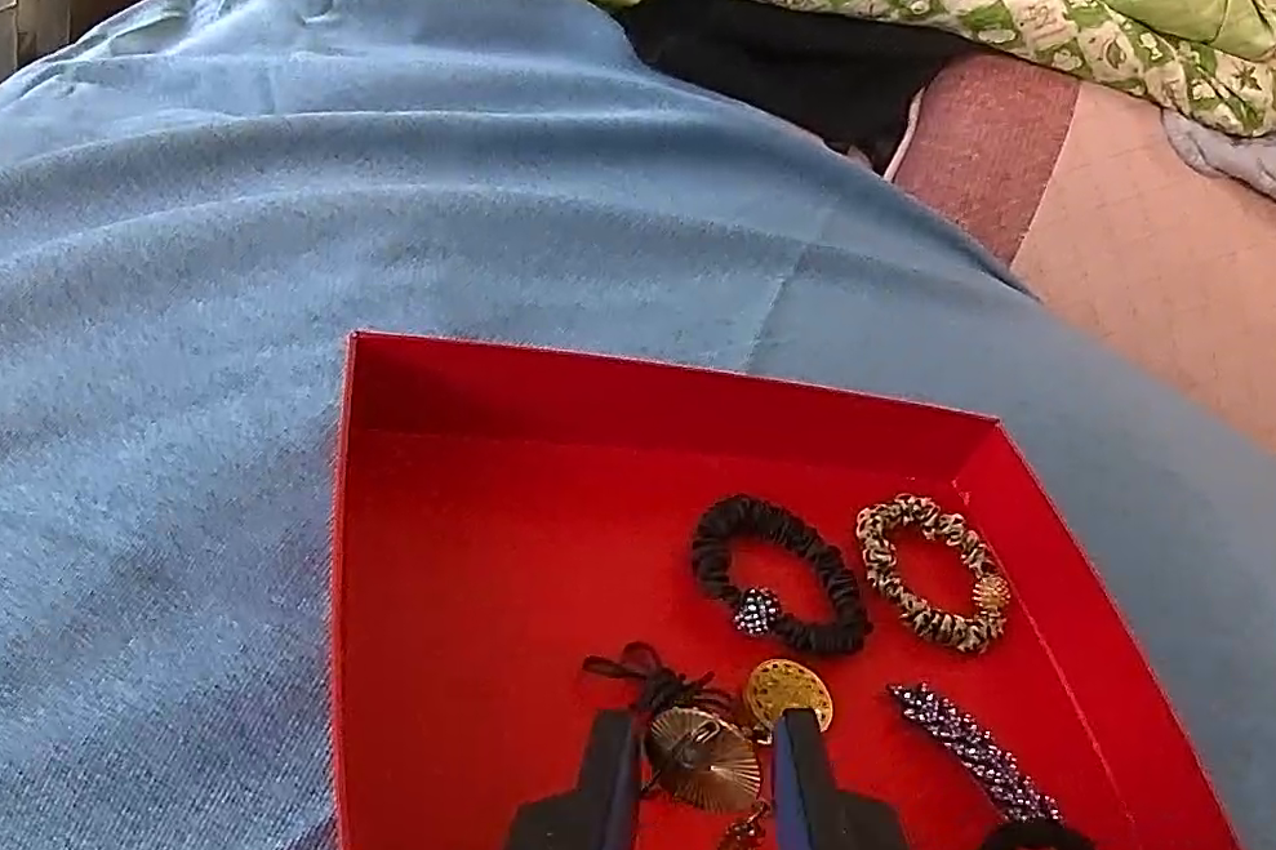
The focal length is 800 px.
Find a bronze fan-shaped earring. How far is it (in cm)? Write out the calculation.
Position in the image: (702, 759)
Endpoints: (691, 806), (714, 714)
Size in the image = sqrt((714 - 691)^2 + (806 - 714)^2) = 95 px
Real size ≈ 1.5 cm
Distance = focal length * real size / size in the image = 800 * 1.5 / 95 = 12.6 cm
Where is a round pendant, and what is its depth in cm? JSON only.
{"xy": [781, 682], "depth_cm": 20.8}
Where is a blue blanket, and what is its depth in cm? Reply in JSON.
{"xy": [57, 701], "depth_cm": 13.0}
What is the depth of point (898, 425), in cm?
28.2
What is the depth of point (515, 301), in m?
0.286
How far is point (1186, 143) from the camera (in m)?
0.489
